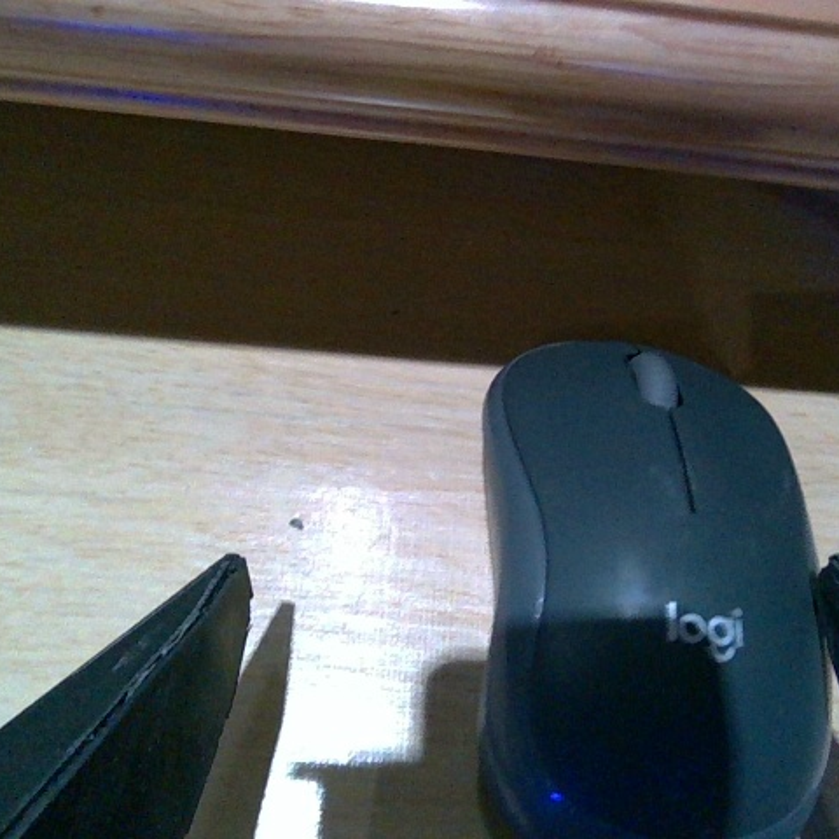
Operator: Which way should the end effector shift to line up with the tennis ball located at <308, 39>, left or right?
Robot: Tennis ball not found
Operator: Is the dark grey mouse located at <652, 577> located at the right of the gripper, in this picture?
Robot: Yes
